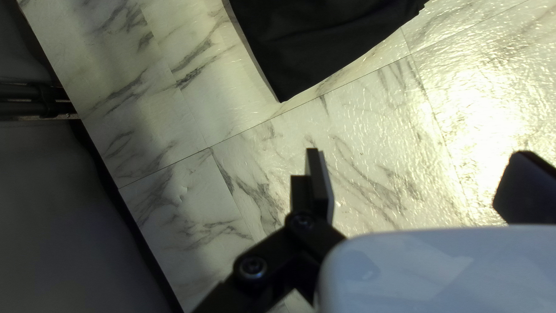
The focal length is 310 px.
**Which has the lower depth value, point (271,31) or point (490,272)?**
point (490,272)

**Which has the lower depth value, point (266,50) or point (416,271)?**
point (416,271)

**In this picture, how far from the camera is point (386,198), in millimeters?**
455 mm

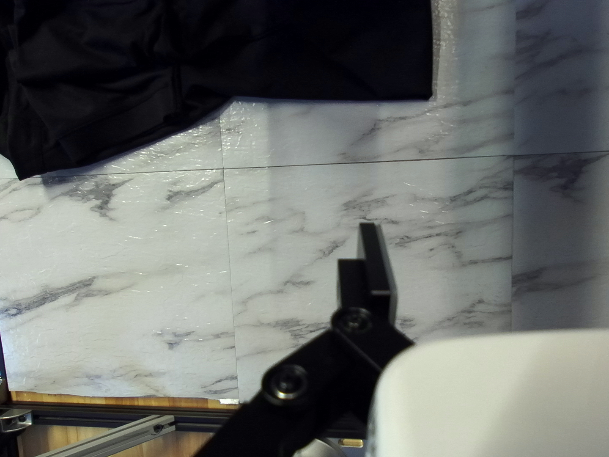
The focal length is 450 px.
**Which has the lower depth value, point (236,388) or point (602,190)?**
point (602,190)

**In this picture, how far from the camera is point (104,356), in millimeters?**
551 mm

